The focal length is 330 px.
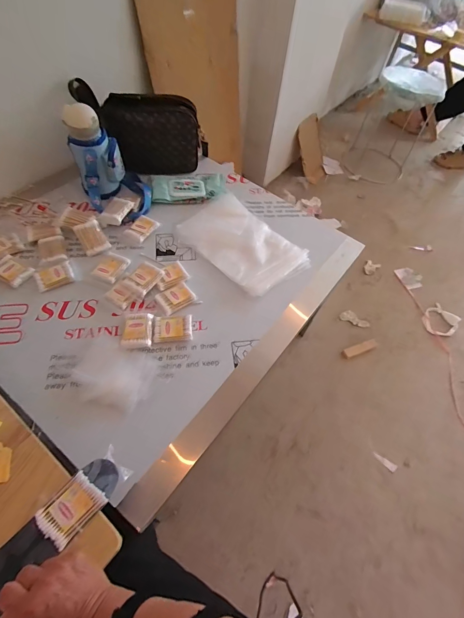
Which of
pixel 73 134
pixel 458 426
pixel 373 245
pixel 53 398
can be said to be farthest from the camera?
pixel 373 245

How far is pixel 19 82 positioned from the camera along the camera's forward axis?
77.4cm

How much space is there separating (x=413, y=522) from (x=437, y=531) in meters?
0.06

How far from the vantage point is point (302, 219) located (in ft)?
2.92

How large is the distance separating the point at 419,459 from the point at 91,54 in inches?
59.96

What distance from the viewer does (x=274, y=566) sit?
83.7cm

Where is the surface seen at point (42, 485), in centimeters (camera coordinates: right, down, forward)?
(-26.2, 24.4, 45.3)

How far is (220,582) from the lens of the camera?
2.633ft

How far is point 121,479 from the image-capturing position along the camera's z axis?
1.513ft

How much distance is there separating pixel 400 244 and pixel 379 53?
1574 millimetres

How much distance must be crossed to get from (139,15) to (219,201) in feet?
1.59

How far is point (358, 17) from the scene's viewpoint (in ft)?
5.98

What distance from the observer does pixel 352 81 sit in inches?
85.86

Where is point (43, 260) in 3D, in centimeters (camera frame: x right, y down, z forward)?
(-40.4, -10.4, 70.4)

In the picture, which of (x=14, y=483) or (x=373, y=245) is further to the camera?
(x=373, y=245)

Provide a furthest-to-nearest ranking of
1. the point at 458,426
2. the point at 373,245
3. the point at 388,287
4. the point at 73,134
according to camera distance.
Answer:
the point at 373,245, the point at 388,287, the point at 458,426, the point at 73,134

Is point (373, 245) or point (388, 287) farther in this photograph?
point (373, 245)

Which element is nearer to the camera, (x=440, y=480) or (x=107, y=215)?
(x=107, y=215)

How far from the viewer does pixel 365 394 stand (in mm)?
1116

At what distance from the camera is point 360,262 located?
146.4 cm

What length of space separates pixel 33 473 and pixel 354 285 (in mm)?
1256

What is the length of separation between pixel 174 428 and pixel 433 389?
38.37 inches

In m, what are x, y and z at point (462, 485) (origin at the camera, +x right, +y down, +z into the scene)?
(0.678, 0.519, 0.966)
